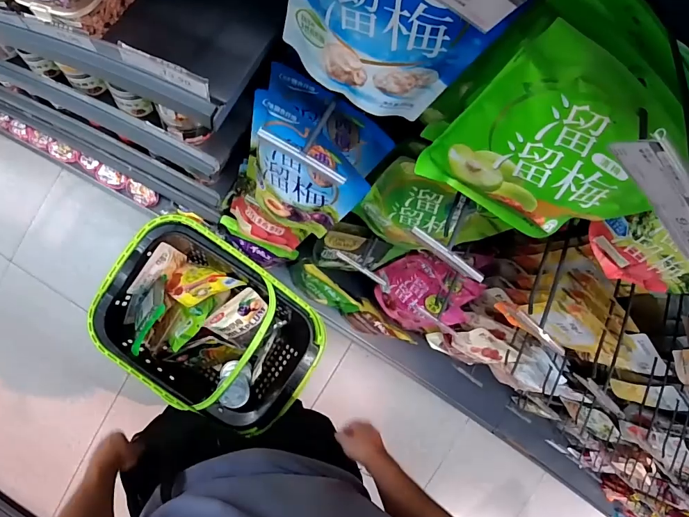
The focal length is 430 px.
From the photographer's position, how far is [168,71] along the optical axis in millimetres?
360

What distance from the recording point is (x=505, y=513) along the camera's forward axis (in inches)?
61.08

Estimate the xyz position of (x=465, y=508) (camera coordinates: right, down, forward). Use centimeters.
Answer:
(58.1, 100.7, 155.4)

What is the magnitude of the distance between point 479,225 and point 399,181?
5.03 inches

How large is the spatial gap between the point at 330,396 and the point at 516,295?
0.846m

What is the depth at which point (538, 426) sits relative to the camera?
133.7cm

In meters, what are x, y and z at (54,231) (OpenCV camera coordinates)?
(-0.949, -0.120, 1.192)

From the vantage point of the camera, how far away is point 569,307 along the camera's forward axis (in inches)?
24.02

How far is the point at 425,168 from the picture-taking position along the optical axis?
428 millimetres

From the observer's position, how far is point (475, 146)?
358mm

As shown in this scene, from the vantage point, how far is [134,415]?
1198 mm

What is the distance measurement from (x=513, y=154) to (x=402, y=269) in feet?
1.911

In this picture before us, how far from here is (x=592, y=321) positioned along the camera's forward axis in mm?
617

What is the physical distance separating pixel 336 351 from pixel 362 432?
735 millimetres

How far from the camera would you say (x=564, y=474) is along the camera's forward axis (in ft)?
4.712

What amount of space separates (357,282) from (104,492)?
0.956 m

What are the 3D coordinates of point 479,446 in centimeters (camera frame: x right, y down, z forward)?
(56.0, 68.5, 149.0)
